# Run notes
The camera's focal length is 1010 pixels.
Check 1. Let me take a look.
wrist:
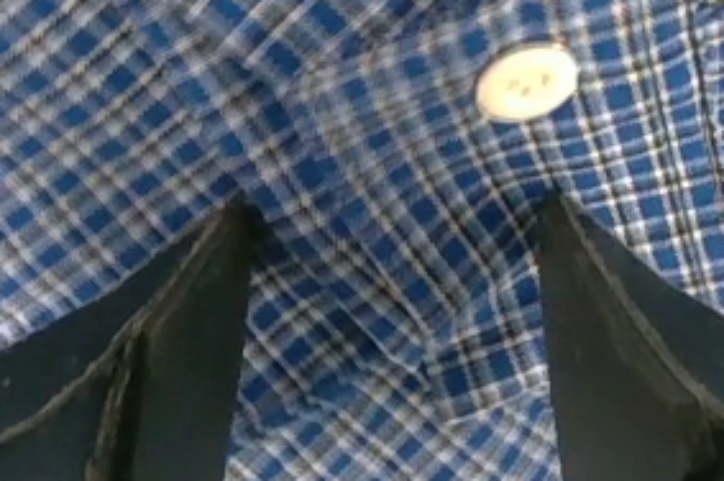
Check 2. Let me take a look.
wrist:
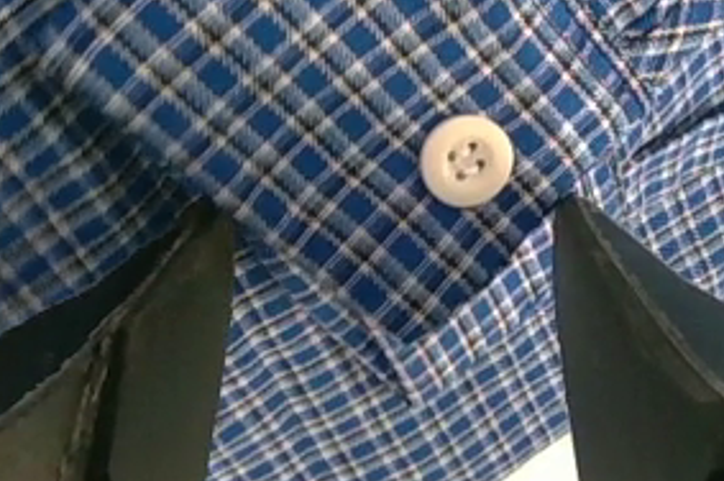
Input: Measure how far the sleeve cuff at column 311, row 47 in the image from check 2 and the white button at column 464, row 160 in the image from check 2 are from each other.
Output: 2.7 cm.
